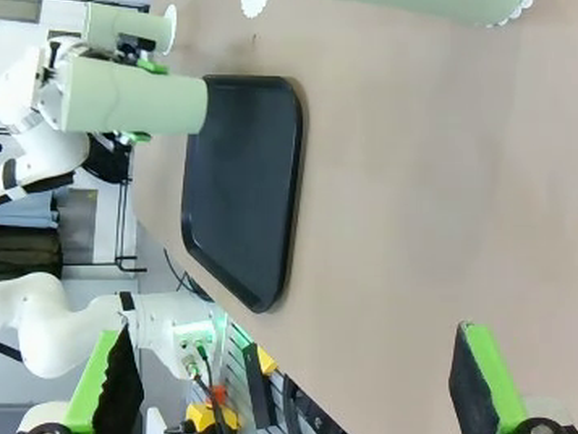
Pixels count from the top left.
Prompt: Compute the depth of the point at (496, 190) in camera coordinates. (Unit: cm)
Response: 37.0cm

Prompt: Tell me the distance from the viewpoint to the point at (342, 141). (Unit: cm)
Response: 52.9cm

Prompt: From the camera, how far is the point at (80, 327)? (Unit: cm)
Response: 107.4cm

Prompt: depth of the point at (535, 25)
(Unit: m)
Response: 0.335m

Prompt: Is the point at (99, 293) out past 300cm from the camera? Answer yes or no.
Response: yes

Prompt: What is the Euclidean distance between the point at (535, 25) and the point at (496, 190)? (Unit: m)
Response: 0.110m

